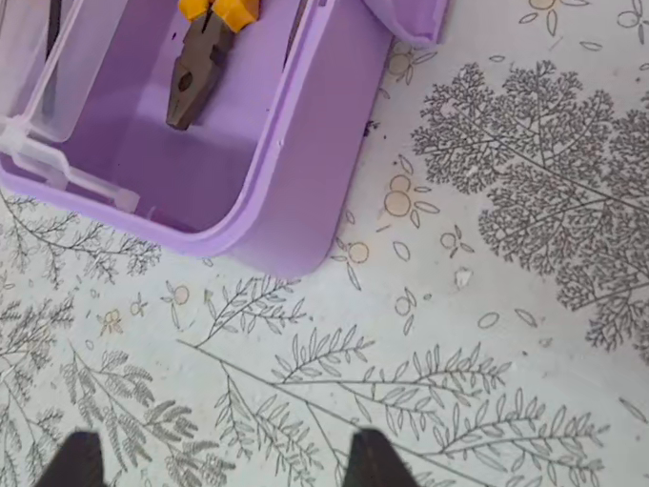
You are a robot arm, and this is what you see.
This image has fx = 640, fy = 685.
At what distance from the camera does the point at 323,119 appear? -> Approximately 0.239 metres
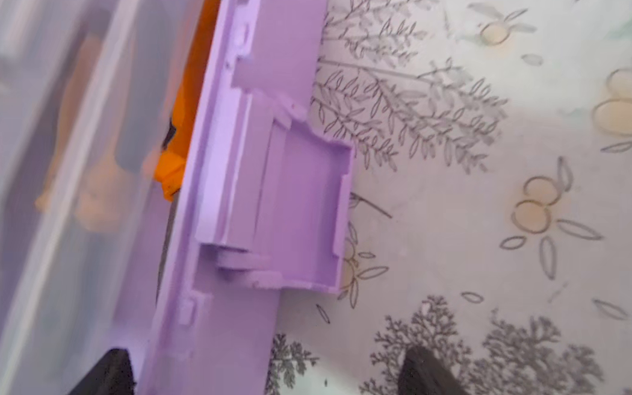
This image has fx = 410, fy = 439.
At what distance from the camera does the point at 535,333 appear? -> Approximately 0.128 metres
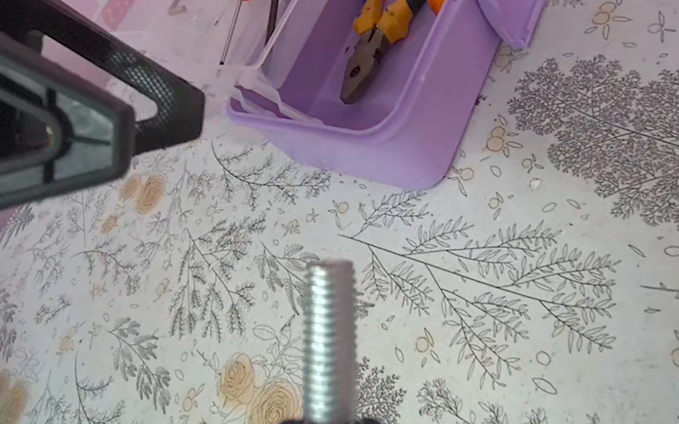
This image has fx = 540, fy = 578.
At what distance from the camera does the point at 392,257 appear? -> Approximately 0.331 metres
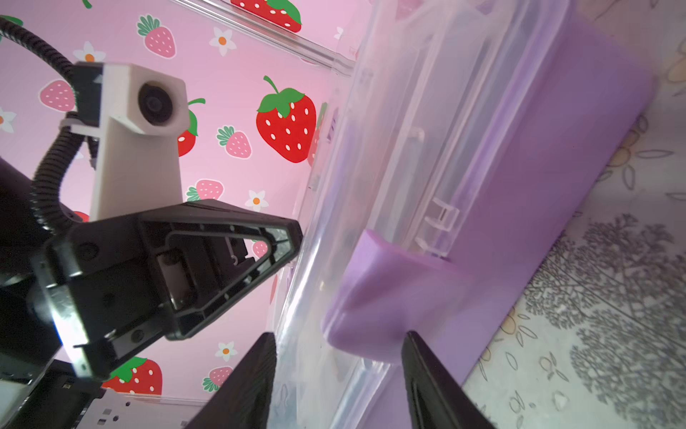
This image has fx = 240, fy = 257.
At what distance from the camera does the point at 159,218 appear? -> Approximately 0.120 metres
